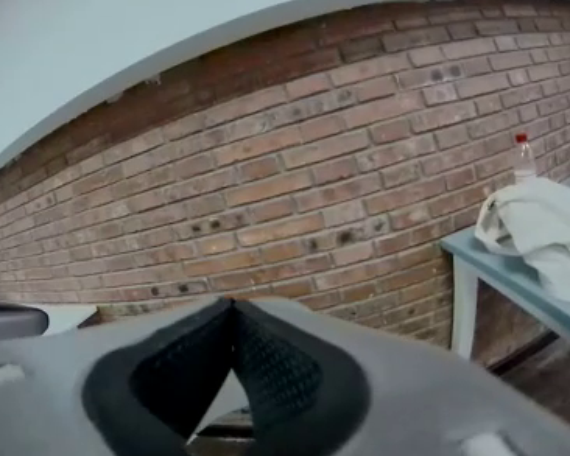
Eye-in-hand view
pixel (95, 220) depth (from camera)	646 mm
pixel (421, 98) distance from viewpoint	571 mm
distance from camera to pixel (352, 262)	684 mm
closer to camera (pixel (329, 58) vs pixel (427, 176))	Pixel (329, 58)
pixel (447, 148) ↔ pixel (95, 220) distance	1129 mm
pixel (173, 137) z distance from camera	582 mm
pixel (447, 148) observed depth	609 mm
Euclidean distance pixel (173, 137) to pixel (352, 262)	621 mm
